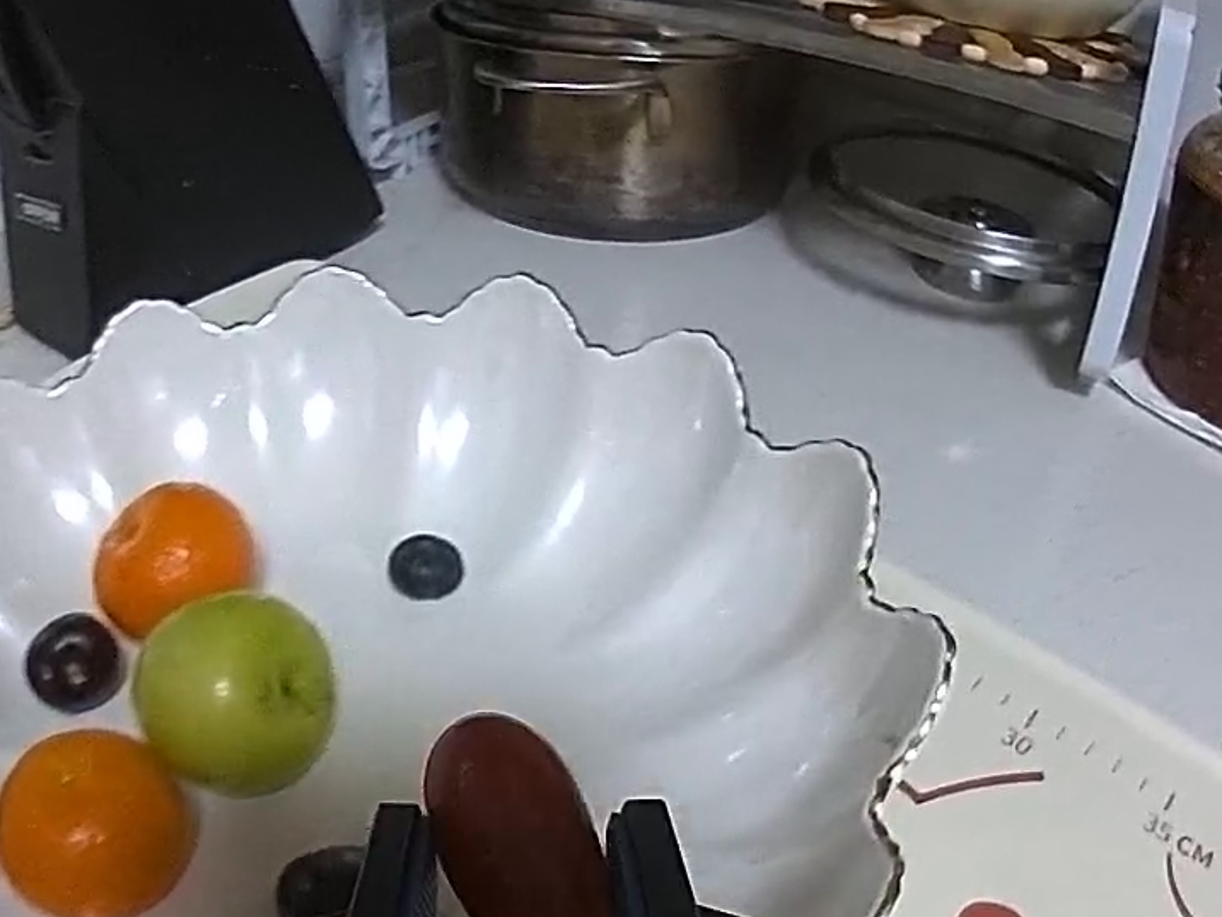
- To pick up the green fruit, how wide is it across (inches)?
= 1.9
- What's the depth of the green fruit in this frame (inches)?
= 9.1
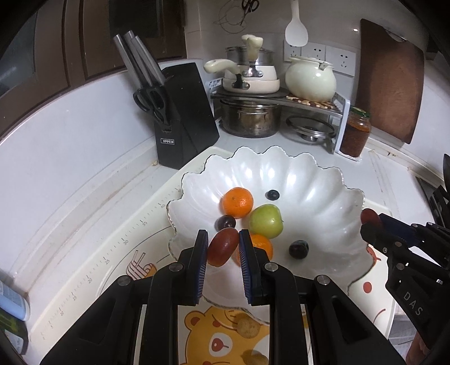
- What's the depth of the dark red oval fruit located at column 224, row 243 in this frame (inches)?
= 4.5
